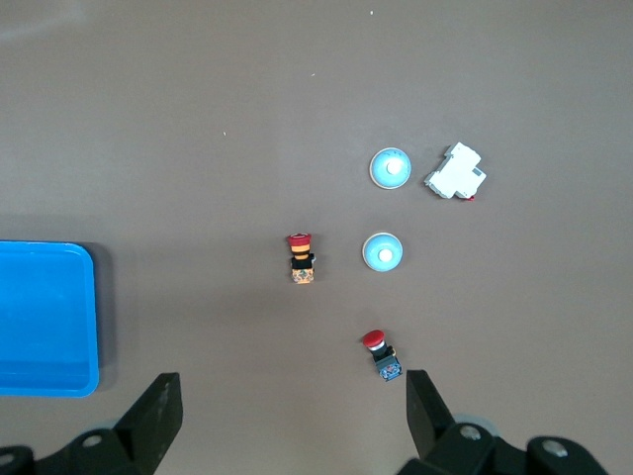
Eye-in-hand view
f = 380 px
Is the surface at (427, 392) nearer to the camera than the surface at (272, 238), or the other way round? Comparing the surface at (272, 238) with the surface at (427, 392), the nearer to the camera is the surface at (427, 392).
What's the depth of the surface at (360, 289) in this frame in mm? Seen from the camera, the surface at (360, 289) lies at a depth of 640 millimetres.
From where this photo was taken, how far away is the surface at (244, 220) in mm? In camera coordinates, the surface at (244, 220) has a depth of 628 millimetres.
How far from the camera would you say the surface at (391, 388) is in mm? The range from the camera to the surface at (391, 388) is 662 millimetres.
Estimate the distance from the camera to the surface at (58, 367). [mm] The z-distance from the camera to the surface at (58, 367) is 661 millimetres.
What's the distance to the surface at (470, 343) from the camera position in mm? The surface at (470, 343) lies at roughly 649 millimetres from the camera.
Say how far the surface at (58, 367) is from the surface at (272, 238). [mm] The real-world distance between the surface at (58, 367) and the surface at (272, 238) is approximately 440 millimetres.
